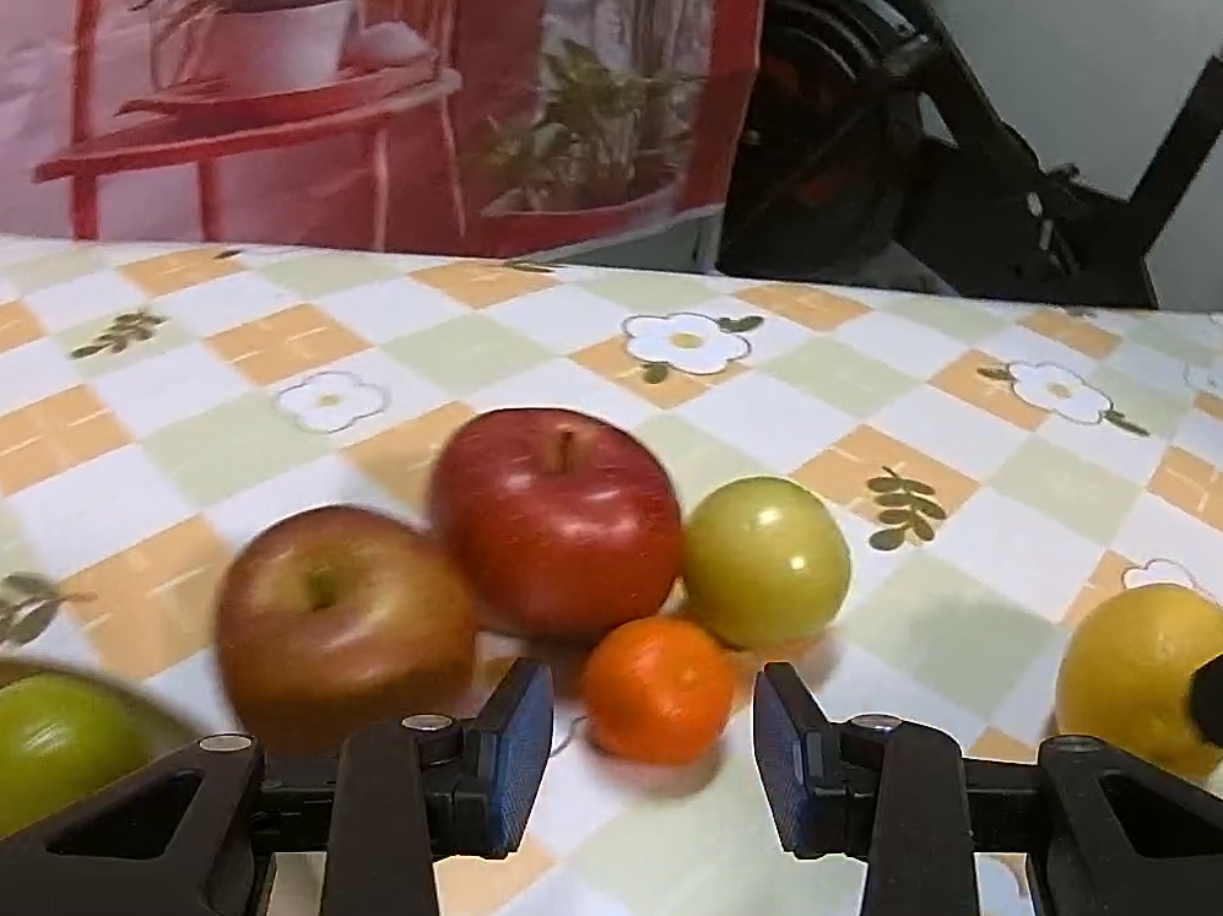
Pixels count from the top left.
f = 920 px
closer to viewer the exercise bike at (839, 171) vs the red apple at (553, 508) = the red apple
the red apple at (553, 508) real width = 6 cm
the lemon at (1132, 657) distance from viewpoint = 20 cm
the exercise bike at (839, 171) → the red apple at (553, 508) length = 123 cm
